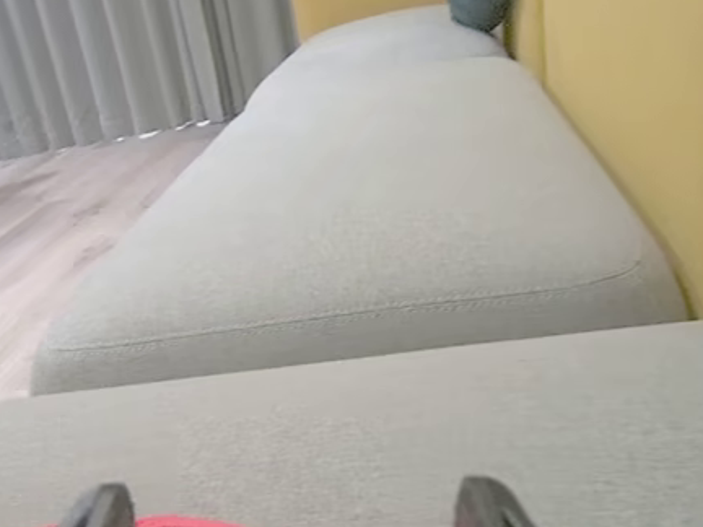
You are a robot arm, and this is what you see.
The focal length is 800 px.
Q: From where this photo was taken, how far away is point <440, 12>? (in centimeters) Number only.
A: 250.9
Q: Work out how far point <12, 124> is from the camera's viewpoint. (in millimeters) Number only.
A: 4005
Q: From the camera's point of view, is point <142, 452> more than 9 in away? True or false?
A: True.
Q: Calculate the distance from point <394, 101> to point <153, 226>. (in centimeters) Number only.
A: 50.4
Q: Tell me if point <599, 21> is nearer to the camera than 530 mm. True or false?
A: False.
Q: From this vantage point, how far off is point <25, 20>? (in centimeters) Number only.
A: 384.7
